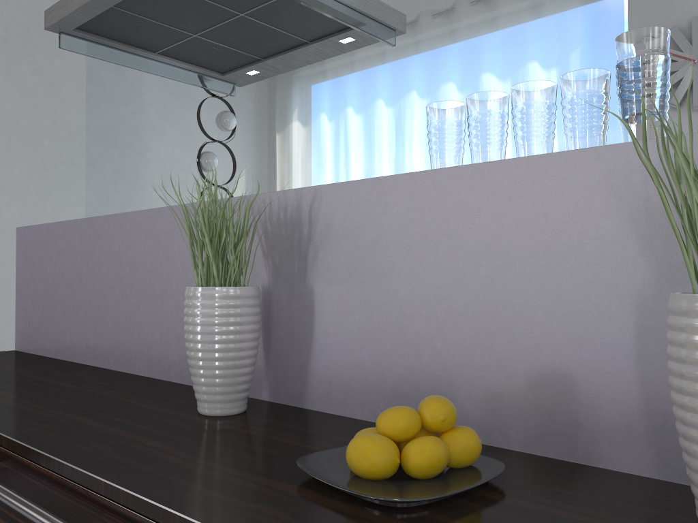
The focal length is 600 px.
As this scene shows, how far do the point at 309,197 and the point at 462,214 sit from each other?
0.35m

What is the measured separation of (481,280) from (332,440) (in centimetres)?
35

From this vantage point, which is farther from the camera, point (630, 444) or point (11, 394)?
point (11, 394)

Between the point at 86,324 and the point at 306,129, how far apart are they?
381cm

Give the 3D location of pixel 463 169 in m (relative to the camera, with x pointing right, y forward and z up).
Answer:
(0.19, 0.99, 0.15)

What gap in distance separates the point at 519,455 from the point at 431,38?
13.6 feet

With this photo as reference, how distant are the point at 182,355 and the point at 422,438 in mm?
899

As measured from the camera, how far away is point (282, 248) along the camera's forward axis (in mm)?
1265

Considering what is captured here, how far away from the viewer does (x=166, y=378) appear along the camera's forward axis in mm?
1543

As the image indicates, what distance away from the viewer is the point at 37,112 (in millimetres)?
3420

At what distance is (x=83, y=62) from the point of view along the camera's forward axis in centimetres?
362

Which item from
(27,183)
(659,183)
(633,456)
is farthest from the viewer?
(27,183)

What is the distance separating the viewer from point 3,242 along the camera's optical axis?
327 centimetres

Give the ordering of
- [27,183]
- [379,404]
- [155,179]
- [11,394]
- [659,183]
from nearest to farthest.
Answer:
[659,183], [379,404], [11,394], [27,183], [155,179]

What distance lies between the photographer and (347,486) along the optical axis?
71cm

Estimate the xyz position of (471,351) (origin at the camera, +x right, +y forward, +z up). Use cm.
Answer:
(20, 97, -14)

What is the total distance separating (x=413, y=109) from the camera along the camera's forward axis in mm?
4687

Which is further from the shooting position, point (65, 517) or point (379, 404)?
point (379, 404)

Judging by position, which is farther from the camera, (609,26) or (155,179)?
(155,179)

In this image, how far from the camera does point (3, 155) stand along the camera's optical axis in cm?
328

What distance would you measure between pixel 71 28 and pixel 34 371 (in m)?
1.28

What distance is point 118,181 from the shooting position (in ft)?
15.4

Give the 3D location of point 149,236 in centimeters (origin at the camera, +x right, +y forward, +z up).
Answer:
(-53, 161, 7)
